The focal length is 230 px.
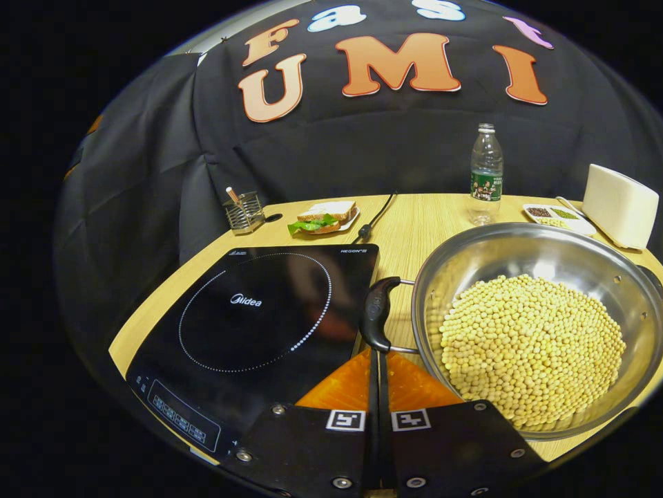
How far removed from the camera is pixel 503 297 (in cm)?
18.7

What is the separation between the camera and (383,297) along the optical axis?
0.164 metres

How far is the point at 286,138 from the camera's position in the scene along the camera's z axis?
68.9cm

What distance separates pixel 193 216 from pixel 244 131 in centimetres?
44.1

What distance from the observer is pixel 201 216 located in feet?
2.756

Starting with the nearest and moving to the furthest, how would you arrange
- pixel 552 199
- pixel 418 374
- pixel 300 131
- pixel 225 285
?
pixel 418 374 < pixel 225 285 < pixel 552 199 < pixel 300 131

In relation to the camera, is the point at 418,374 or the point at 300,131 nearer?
the point at 418,374

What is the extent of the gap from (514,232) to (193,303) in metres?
0.426

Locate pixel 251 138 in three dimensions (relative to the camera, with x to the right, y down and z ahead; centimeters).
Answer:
(-33.9, -48.4, 73.5)

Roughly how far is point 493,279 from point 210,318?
0.341m

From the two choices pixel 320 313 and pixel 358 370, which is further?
pixel 320 313

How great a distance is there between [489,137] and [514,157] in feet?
1.103

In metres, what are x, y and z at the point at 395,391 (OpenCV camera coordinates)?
(0.027, 0.080, 0.084)

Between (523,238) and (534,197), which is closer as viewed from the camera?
(523,238)

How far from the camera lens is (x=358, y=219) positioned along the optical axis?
1.651 ft

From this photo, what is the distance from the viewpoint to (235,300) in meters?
0.237

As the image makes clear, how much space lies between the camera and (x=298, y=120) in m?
0.636

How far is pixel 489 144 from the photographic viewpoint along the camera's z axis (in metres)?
0.273

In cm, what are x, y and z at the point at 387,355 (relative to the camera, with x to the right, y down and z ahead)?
(3.3, 7.8, 12.3)

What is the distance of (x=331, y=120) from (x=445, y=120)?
0.354m

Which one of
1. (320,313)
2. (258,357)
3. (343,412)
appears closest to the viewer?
(343,412)

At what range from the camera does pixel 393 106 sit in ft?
1.670

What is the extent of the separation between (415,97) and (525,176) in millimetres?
445
